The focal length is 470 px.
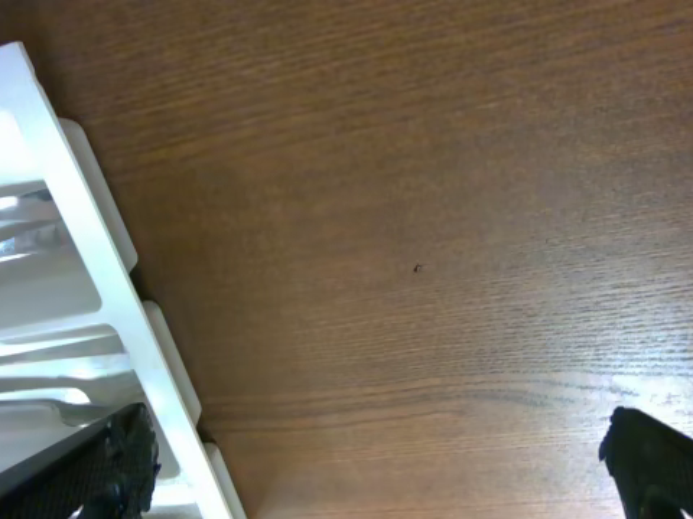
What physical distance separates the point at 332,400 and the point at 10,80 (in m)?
0.223

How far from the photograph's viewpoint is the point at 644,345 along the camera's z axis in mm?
242

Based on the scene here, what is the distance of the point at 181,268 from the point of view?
0.903ft

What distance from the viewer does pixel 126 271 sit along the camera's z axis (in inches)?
8.60

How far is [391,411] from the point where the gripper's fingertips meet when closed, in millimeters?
200

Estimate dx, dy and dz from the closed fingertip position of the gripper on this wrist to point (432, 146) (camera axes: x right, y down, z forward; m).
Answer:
(0.036, -0.090, 0.132)

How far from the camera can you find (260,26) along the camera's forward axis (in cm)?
22.2

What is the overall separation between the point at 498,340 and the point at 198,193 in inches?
7.20

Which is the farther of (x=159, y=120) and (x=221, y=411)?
(x=221, y=411)

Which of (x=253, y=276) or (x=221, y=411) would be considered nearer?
(x=253, y=276)

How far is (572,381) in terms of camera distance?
257 millimetres

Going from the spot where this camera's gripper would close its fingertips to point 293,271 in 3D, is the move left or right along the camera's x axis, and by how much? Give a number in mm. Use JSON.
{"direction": "left", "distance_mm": 35}

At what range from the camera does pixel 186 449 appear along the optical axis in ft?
0.820

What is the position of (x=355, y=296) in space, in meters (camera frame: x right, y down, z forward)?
(0.006, 0.021, 0.262)

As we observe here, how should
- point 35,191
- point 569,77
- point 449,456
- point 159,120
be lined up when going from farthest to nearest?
point 449,456, point 35,191, point 159,120, point 569,77

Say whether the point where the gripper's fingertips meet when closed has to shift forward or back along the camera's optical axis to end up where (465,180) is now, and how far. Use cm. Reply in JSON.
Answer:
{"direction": "forward", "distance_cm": 13.5}

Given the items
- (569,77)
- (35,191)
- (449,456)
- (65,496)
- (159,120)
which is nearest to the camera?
(65,496)

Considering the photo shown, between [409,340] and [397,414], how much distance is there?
5.2 centimetres

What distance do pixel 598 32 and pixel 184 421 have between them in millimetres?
270

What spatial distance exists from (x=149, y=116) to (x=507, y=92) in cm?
17.9

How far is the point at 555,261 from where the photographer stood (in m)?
0.236

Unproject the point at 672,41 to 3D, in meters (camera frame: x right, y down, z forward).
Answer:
(0.143, -0.096, 0.193)

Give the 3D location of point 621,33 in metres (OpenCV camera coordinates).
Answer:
(0.121, -0.100, 0.196)

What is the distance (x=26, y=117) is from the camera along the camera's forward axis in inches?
7.84

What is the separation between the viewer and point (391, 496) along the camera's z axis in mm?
308

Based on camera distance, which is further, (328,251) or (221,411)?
(221,411)

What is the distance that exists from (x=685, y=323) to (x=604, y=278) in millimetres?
51
